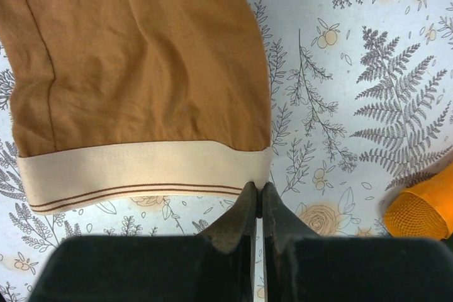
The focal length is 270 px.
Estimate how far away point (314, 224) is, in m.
0.238
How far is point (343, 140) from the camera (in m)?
0.223
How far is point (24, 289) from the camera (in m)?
0.190
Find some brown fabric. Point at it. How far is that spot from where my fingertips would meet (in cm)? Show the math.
Where the fingertips would meet: at (259, 187), depth ~ 14.9 cm
Brown fabric: at (139, 70), depth ~ 16.4 cm
Ahead = object depth - fingertip depth = 16.4 - 14.9 = 1.5 cm
Right of the fingertips ~ -7.3 cm
Down from the fingertips ~ -6.9 cm
Straight-line distance = sqrt(ahead**2 + right**2 + down**2) = sqrt(1.5**2 + (-7.3)**2 + (-6.9)**2) = 10.2 cm
